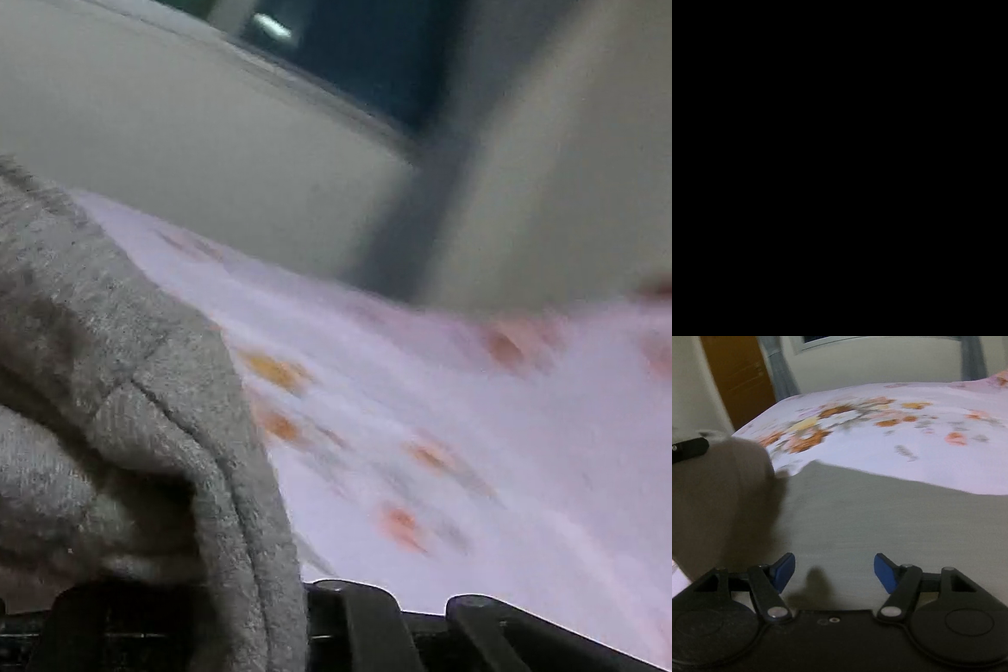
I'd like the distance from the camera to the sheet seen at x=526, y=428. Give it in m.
0.95 metres
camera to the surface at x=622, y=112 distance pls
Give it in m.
2.03 metres
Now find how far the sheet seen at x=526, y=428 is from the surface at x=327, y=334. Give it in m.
0.34 metres
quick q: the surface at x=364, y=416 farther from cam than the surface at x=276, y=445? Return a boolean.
true
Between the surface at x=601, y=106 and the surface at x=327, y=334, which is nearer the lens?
the surface at x=327, y=334
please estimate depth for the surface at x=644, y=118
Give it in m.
1.93 metres
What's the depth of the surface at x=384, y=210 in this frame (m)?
2.19 metres
